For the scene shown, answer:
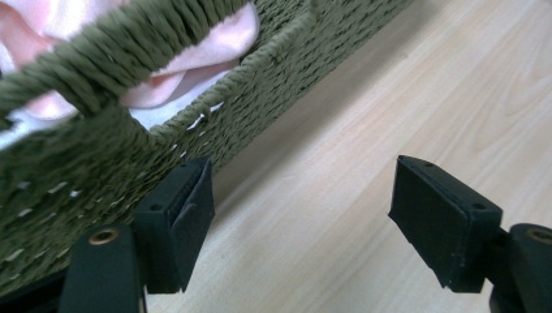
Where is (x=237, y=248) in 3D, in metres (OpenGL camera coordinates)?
(-0.022, -0.052, -0.160)

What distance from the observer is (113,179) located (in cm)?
10.2

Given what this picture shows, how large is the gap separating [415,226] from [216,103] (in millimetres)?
82

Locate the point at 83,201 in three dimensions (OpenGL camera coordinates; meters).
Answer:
(-0.067, -0.016, -0.098)

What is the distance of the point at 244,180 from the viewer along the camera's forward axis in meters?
0.171

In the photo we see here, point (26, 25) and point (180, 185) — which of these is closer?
point (180, 185)

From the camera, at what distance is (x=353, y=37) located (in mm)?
175

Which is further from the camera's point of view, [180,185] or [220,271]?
[220,271]

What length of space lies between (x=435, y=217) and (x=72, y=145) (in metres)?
0.100

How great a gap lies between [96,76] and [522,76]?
272 millimetres

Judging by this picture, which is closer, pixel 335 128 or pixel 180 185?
pixel 180 185

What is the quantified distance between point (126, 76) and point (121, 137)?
23 millimetres

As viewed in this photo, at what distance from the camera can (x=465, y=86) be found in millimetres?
204

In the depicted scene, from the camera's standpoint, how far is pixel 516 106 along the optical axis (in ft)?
0.660

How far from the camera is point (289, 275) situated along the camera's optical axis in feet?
0.516

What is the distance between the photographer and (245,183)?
17.1cm

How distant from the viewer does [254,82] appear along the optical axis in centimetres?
12.2
